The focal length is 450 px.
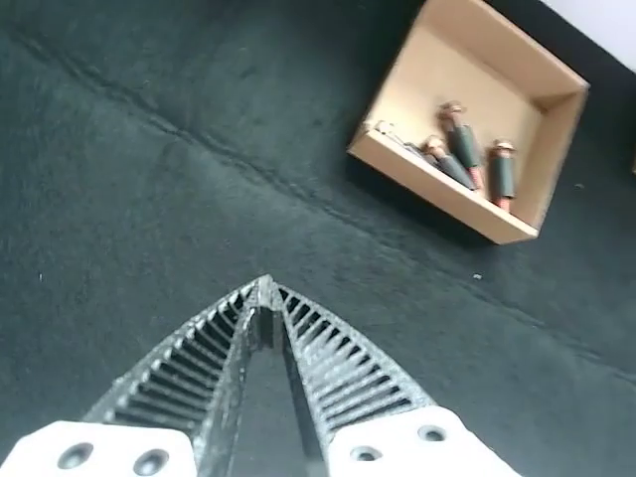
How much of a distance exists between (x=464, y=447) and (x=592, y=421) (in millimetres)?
367

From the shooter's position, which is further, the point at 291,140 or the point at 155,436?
the point at 291,140

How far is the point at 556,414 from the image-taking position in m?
0.352

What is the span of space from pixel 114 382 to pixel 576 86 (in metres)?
0.415

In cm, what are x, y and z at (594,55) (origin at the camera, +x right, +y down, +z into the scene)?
(28.1, -18.7, 45.7)

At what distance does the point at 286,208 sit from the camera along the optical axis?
321 millimetres

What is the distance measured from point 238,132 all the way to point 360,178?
9.6cm

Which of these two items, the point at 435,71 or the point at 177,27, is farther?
the point at 435,71

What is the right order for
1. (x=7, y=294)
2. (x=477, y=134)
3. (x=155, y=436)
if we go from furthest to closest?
(x=477, y=134) > (x=7, y=294) > (x=155, y=436)

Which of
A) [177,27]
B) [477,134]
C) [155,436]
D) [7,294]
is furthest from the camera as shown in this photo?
[477,134]

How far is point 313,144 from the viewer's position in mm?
338

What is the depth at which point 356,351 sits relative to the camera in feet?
0.329

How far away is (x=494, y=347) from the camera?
34.8 cm

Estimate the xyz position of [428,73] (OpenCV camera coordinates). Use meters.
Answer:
(0.094, -0.142, 0.385)

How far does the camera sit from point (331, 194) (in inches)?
13.13

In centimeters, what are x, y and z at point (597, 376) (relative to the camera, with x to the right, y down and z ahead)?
(23.1, 11.3, 37.2)

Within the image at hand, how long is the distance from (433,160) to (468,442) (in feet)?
1.006

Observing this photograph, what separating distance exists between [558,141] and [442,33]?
0.137 meters

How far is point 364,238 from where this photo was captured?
1.097ft

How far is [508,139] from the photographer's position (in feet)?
1.298

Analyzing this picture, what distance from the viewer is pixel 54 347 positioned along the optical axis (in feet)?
0.862

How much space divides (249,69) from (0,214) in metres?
0.190

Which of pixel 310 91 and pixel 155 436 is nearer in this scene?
pixel 155 436
